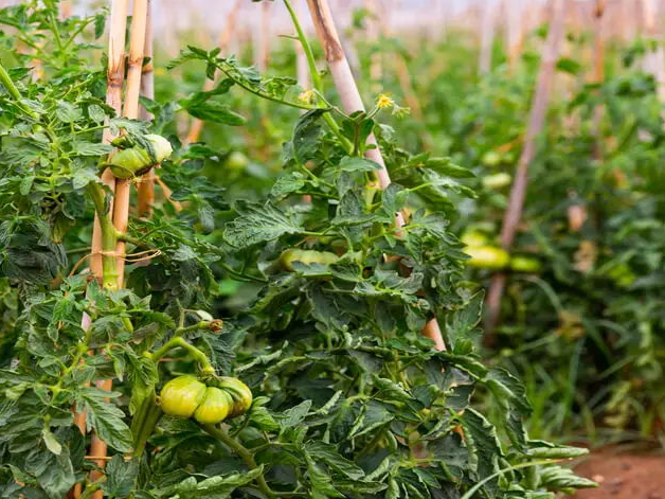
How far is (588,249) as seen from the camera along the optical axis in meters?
3.08

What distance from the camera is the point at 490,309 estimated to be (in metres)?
3.05

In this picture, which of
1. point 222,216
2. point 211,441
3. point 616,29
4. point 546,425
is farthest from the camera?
point 616,29

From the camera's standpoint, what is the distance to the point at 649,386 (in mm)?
2907

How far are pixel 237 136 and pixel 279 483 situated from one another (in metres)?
2.37

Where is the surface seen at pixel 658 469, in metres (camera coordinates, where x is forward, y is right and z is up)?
(2.76, 0.86, -0.59)

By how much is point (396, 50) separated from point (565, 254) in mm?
1112

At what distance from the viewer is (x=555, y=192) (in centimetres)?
322

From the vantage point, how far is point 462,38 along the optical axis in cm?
973

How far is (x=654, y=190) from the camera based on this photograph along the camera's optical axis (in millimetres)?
3059

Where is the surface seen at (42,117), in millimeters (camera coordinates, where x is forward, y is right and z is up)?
(1260, -383, 175)

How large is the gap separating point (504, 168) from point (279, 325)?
1942 millimetres

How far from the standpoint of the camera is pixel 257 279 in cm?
156

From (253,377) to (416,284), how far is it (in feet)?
0.96

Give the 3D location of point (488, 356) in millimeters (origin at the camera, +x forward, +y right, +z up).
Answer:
(3103, 475, -329)

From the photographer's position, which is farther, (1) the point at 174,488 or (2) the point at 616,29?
(2) the point at 616,29

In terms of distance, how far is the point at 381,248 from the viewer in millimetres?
1535

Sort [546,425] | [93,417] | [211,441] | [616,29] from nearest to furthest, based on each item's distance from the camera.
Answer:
[93,417]
[211,441]
[546,425]
[616,29]

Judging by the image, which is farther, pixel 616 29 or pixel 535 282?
pixel 616 29

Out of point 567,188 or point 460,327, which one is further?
point 567,188

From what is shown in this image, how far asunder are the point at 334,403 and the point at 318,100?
18.0 inches

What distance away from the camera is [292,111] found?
3757 mm

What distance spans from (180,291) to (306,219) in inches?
14.0
